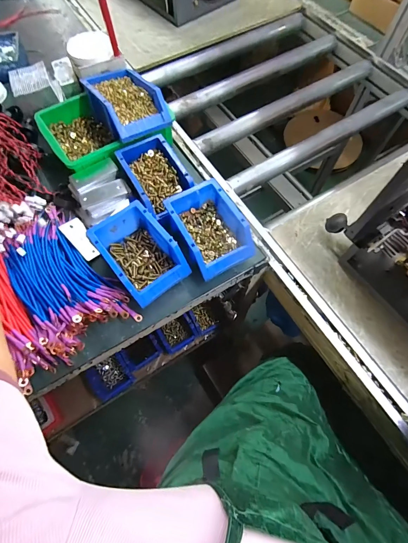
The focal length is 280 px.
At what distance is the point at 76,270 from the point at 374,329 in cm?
53.5

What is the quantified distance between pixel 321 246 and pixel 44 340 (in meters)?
0.521

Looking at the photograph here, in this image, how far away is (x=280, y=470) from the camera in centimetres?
43.1

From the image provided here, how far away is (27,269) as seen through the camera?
18.95 inches

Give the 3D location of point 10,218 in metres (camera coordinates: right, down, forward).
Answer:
(-0.348, -0.096, 0.503)

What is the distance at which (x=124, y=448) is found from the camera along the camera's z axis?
1.040 metres

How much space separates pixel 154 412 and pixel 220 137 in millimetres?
995

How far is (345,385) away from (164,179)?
51.4 cm

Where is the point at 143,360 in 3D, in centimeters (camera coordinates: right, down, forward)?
(-17.0, 25.2, 79.2)

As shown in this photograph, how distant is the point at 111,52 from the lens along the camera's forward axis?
2.000 ft

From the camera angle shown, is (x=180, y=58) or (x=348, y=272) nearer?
(x=348, y=272)

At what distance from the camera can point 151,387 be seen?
44.18 inches

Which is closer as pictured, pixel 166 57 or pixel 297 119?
pixel 166 57

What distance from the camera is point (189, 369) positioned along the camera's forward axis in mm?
1126

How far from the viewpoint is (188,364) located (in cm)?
112.8

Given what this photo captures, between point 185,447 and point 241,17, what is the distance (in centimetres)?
121.2

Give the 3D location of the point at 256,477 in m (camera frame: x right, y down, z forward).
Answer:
(0.077, 0.298, 0.406)

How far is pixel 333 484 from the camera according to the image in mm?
484

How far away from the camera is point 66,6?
914mm

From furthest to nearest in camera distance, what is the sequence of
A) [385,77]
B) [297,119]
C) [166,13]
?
[297,119]
[166,13]
[385,77]

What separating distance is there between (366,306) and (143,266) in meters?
0.414

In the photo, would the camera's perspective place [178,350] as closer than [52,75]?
No

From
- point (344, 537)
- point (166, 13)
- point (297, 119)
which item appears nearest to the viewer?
point (344, 537)
